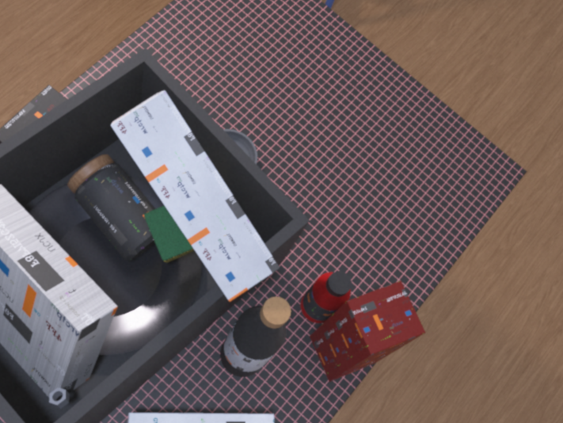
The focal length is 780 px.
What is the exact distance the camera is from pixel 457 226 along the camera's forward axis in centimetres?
116.3

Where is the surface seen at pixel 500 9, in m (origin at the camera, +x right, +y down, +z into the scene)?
(0.679, -0.624, 2.423)

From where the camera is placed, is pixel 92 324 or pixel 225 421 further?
pixel 225 421

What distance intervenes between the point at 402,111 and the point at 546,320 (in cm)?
107.8

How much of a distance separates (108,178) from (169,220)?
103mm

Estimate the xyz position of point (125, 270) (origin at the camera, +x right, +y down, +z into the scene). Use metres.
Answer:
(-0.207, 0.078, 1.028)

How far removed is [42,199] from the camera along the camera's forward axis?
102.4cm

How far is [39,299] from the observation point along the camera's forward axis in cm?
81.8

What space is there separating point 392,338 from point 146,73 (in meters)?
0.448

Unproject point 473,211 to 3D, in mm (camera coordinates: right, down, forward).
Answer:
(291, 1, 1178)

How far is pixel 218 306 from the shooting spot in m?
0.921

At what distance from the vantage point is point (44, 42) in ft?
6.757

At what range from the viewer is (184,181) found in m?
0.777

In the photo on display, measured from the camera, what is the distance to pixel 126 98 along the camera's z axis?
3.318 ft

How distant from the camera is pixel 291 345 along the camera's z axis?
104.4cm

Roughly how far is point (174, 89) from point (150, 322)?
0.300 meters

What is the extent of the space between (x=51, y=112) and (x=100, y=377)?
33.5 centimetres

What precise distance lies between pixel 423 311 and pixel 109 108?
4.003 ft

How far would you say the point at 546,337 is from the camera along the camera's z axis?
80.32 inches
